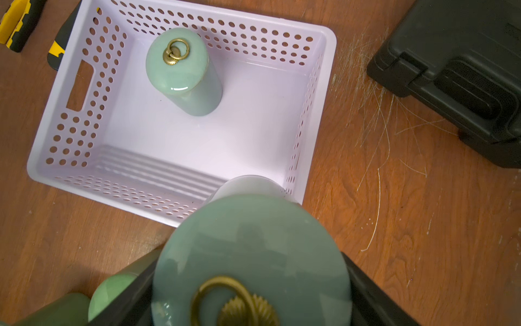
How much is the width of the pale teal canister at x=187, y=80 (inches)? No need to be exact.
3
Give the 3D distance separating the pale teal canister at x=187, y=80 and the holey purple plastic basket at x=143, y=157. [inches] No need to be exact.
6
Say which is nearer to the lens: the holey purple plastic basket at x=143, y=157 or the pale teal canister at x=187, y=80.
pale teal canister
